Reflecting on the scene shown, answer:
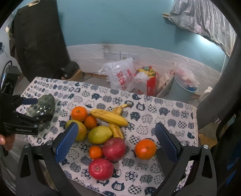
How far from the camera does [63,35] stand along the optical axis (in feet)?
2.54

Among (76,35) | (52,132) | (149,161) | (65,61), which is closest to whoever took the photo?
(149,161)

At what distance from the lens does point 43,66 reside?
2.270 feet

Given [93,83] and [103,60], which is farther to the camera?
[93,83]

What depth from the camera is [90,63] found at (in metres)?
0.99

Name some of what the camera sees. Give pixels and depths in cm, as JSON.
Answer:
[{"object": "bowl", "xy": [43, 108], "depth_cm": 40.7}]

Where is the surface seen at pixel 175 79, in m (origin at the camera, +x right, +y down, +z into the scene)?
(0.462, -0.141, 0.618)

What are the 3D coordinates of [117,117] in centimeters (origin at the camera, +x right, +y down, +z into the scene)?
(0.3, 6.1, 29.1)

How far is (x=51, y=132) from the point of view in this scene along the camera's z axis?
289 millimetres

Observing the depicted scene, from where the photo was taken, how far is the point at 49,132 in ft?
0.96

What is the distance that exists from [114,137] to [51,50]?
1.01m

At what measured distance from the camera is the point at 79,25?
652 millimetres

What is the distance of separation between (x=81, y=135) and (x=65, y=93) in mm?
280

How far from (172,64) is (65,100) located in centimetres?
81.9

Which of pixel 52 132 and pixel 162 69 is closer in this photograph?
pixel 52 132

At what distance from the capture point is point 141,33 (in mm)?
591

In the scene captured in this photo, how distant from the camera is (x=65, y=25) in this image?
2.172ft

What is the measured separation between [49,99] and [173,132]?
639 millimetres
